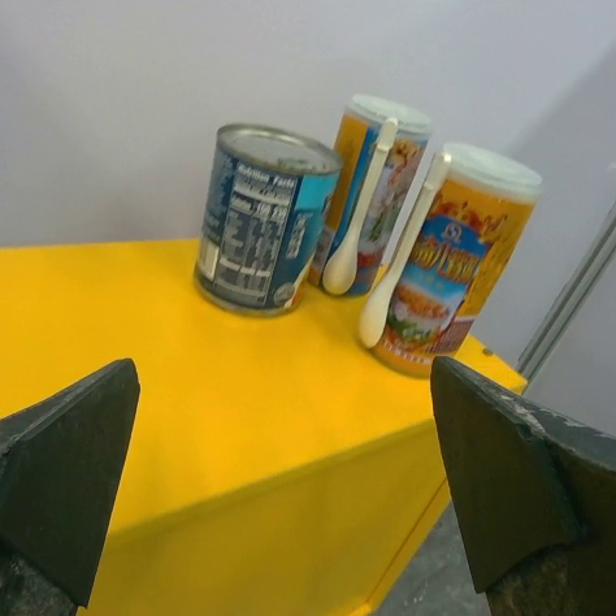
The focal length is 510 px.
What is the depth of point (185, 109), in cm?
49.1
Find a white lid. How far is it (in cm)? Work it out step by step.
Position in the image: (373, 108)
Opposite edges: (351, 99), (431, 129)
Size in the image = sqrt((431 - 351)^2 + (129 - 99)^2) = 85 px
True size ≈ 6.1 cm
Distance from the camera = focal length * true size / size in the image = 510 * 6.1 / 85 = 36.6 cm
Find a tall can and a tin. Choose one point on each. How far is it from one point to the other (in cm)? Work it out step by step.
Tall can: pixel (274, 174), depth ≈ 30.7 cm
Tin: pixel (482, 207), depth ≈ 28.1 cm
Gap in the image plane ≈ 11.9 cm
Depth gap = 30.7 - 28.1 = 2.6 cm
Straight-line distance = sqrt(gap in the image plane^2 + depth gap^2) = sqrt(11.9^2 + 2.6^2) = 12.2 cm
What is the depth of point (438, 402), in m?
0.139
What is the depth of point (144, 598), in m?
0.267
